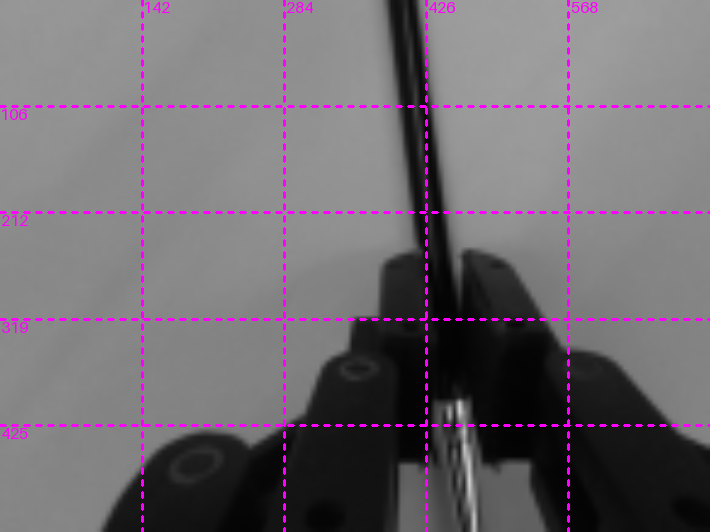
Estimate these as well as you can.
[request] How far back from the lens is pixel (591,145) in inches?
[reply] roughly 4.3 in
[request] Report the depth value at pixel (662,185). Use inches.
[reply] roughly 4.2 in
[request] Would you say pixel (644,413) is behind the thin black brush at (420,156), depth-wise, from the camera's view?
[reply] no
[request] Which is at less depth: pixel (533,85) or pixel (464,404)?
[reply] pixel (464,404)
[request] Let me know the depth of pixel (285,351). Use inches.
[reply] roughly 4.5 in
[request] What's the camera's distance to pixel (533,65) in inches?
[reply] roughly 4.4 in
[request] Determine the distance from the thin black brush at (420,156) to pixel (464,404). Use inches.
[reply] roughly 2.2 in
